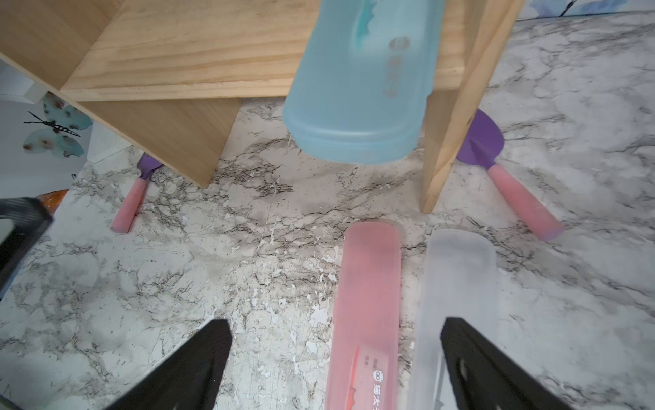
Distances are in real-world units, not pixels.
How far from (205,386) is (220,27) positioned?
252 mm

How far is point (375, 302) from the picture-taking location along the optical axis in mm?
270

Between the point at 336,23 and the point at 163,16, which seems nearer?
the point at 336,23

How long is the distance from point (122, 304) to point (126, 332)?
0.147 feet

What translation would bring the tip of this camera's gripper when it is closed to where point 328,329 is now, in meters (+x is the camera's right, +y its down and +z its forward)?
(-0.001, 0.100, 0.199)

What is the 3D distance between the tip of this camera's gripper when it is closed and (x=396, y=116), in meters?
0.094

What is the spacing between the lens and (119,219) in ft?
1.375

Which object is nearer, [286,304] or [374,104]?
[374,104]

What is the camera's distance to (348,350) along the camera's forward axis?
0.889ft

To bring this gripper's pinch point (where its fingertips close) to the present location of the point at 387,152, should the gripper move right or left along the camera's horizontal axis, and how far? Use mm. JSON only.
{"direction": "right", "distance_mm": 28}

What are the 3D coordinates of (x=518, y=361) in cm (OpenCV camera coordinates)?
(19.9, 15.5, 24.0)

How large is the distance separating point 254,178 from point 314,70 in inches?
12.04

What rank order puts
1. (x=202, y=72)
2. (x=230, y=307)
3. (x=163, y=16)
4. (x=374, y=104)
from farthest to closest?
(x=230, y=307) > (x=163, y=16) > (x=202, y=72) > (x=374, y=104)

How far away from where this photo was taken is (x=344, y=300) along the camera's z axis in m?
0.282

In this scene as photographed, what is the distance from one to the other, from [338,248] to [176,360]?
26.5cm

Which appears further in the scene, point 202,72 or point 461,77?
point 202,72

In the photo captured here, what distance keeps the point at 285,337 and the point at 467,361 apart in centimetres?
26.7

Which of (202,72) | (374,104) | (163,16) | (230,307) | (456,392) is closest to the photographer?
(456,392)

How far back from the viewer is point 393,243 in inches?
11.58

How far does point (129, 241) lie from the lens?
42.1cm

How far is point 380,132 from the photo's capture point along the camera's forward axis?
0.351 feet

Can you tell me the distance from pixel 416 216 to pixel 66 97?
1.396ft

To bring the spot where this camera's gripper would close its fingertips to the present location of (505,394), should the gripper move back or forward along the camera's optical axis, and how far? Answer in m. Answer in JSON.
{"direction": "back", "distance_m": 0.030}

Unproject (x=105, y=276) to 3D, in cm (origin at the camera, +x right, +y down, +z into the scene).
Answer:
(-39.6, 12.1, 40.4)

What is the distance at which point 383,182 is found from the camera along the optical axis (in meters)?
0.351

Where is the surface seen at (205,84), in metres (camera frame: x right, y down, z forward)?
(-0.099, -0.089, 0.184)

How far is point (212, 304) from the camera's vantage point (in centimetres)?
34.0
